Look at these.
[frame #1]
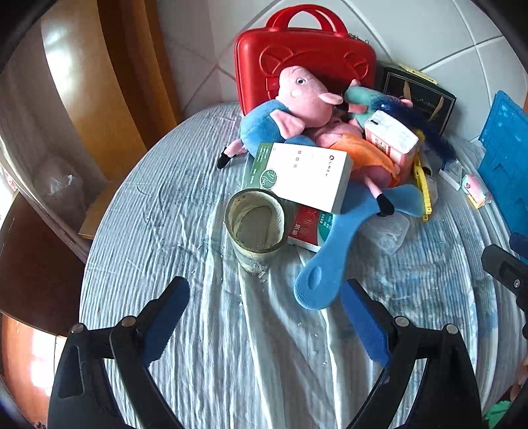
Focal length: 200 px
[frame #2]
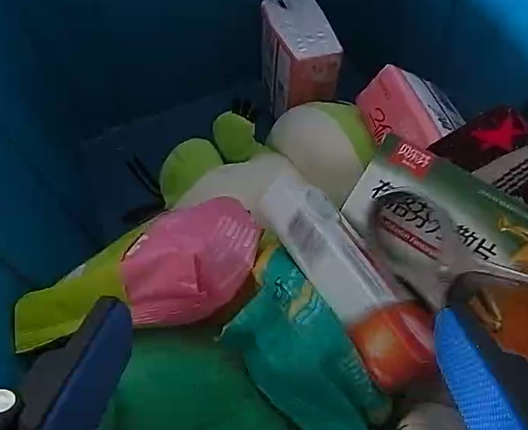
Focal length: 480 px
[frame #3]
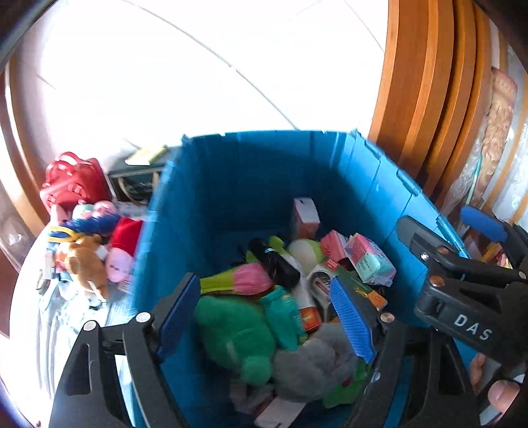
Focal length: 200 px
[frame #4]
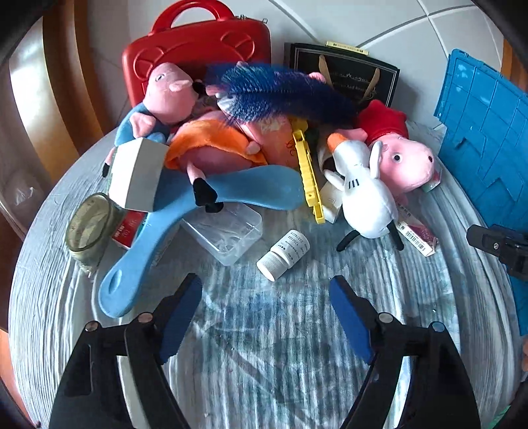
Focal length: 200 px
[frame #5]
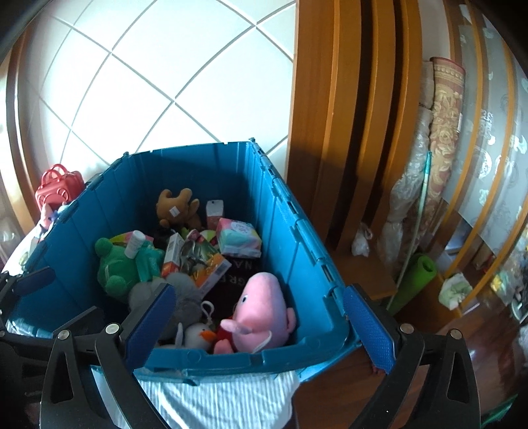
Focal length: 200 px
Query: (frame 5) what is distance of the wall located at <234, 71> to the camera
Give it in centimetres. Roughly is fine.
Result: It's about 57 cm away.
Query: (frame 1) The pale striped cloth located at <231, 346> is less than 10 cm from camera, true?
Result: no
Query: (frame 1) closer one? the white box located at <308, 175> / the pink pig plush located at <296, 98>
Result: The nearer one is the white box.
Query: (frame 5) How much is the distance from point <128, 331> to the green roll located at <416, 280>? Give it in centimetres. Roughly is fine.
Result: Straight line: 123 cm.
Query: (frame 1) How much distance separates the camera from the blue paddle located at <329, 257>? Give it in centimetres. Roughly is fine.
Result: Close to 23 cm.
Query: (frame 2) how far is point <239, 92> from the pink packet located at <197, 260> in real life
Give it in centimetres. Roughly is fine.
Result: My estimate is 33 cm.
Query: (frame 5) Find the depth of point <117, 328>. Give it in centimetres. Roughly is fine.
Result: Close to 6 cm.
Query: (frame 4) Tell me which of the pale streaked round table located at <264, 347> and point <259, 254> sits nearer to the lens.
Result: The nearer one is the pale streaked round table located at <264, 347>.
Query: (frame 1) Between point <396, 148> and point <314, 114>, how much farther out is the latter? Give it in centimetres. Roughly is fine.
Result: Roughly 5 cm farther from the camera.
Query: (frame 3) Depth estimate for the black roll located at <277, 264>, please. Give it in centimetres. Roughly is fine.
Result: Approximately 32 cm.
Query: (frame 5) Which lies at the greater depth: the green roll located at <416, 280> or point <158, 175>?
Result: The green roll located at <416, 280> is more distant.
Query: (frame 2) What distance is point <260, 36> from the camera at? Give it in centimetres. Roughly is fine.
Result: It's 45 cm away.
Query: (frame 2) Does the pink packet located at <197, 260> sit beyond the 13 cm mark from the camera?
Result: yes
